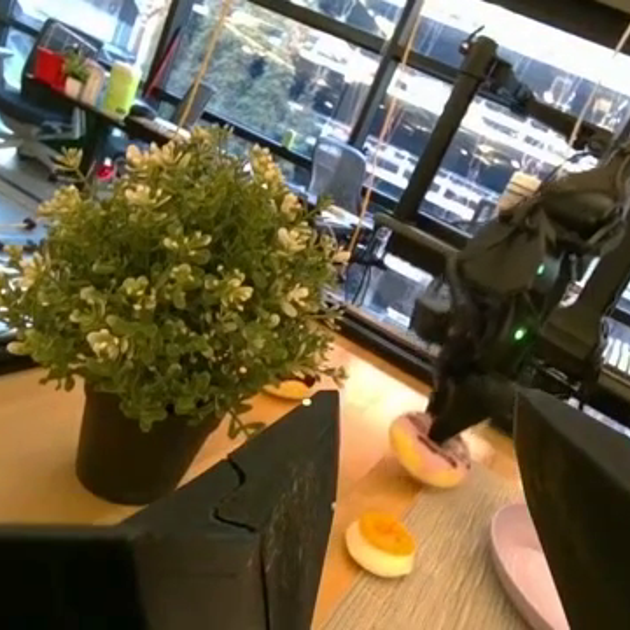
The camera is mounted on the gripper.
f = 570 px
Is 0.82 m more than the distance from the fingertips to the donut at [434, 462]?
Yes

